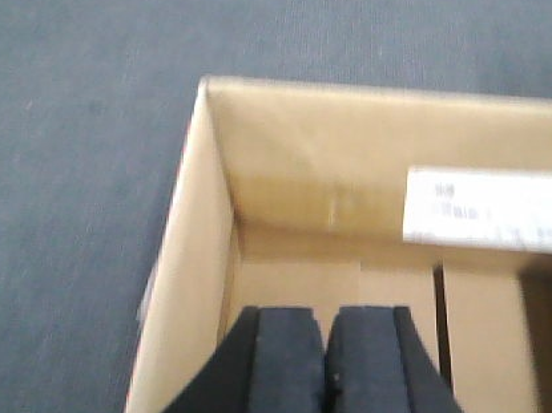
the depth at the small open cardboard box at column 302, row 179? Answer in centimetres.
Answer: approx. 31.9 centimetres
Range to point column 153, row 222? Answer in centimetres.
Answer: approx. 40.1 centimetres
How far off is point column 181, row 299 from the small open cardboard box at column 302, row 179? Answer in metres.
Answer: approx. 0.098 metres
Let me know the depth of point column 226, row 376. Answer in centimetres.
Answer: approx. 8.8 centimetres
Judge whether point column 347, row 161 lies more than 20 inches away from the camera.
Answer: no
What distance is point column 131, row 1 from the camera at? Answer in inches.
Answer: approx. 20.4 inches
